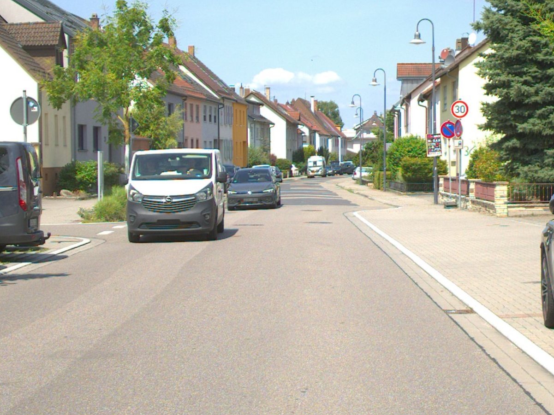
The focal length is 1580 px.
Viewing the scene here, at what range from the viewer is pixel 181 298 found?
18249 millimetres

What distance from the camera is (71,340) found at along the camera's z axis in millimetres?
13986

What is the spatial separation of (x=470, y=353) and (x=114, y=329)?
3671mm

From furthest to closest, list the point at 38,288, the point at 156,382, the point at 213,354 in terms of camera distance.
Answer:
the point at 38,288
the point at 213,354
the point at 156,382

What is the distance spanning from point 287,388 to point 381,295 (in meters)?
8.14

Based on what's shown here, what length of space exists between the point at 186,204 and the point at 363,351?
65.0ft

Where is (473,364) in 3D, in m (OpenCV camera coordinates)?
(1.51, 1.20, 12.16)

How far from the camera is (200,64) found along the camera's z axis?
4980cm

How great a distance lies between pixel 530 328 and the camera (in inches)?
582

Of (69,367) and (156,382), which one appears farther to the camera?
(69,367)

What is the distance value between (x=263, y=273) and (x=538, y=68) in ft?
80.0

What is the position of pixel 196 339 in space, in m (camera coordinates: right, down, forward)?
(-0.71, 1.16, 13.94)

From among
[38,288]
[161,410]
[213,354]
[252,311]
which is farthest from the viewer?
[38,288]

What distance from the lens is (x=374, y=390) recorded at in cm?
1077

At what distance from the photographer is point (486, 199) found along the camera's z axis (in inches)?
1992

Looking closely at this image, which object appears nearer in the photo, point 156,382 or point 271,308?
point 156,382

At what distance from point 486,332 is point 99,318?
3.99 metres

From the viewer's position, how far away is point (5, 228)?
25920 millimetres

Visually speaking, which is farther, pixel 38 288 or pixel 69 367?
pixel 38 288

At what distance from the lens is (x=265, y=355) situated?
1279cm

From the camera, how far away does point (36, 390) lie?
427 inches

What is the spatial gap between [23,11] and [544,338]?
65.9 metres

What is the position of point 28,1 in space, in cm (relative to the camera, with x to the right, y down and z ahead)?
(-1208, -998, 7719)
